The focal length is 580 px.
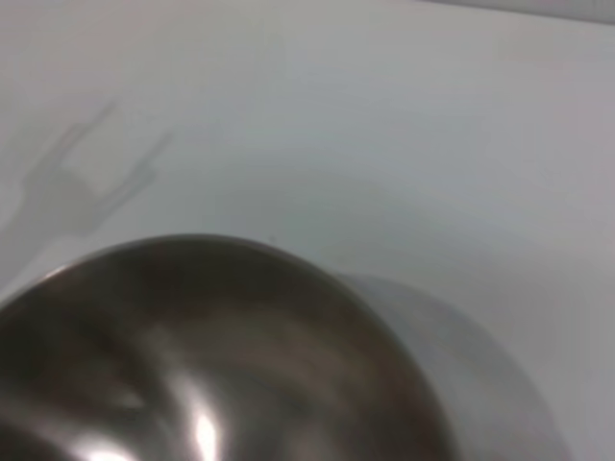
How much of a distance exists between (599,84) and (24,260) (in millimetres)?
331

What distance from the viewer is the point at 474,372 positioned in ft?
0.80

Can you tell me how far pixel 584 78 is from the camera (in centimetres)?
29.0

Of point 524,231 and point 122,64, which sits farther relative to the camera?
point 122,64

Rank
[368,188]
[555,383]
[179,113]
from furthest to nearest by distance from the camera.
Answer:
[179,113]
[368,188]
[555,383]

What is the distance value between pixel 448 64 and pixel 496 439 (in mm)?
196

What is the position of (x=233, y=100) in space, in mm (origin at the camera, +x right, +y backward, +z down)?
(-49, -360, -81)

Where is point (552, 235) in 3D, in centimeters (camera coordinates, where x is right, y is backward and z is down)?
(10.4, -25.7, 0.2)

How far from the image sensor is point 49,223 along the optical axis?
0.36 meters

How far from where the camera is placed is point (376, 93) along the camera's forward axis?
12.86 inches

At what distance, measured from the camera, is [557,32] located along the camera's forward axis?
310 millimetres

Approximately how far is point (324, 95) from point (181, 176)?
0.10m

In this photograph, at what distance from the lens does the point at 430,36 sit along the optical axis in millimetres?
337

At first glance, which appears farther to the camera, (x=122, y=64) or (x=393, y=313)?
(x=122, y=64)

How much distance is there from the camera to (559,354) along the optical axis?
23.6 centimetres

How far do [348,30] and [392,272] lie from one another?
16.9cm

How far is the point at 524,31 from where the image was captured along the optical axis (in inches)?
12.47

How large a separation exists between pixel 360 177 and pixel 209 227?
8.7cm

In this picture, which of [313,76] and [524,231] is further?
[313,76]

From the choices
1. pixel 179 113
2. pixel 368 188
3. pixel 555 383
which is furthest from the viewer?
pixel 179 113

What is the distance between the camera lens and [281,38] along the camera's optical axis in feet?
1.24

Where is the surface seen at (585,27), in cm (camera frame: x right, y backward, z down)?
(14.1, -30.6, -10.7)

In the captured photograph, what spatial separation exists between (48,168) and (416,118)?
23.8 centimetres
